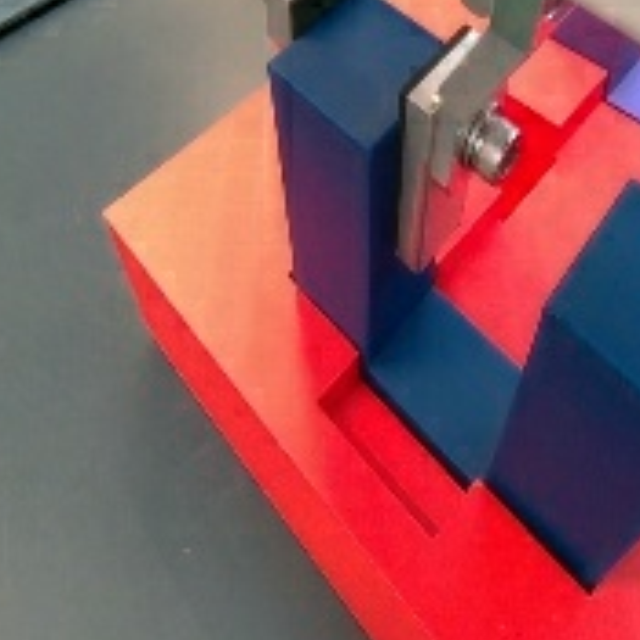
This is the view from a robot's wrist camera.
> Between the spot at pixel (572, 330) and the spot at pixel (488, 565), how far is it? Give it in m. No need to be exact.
About 0.05 m.
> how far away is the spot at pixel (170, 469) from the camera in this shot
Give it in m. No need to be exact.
Maybe 0.21 m.
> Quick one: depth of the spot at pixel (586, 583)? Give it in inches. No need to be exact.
Maybe 5 in.
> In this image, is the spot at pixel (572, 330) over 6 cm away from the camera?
yes
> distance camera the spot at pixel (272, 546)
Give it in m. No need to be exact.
Roughly 0.19 m from the viewpoint.
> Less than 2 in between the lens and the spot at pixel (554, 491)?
no
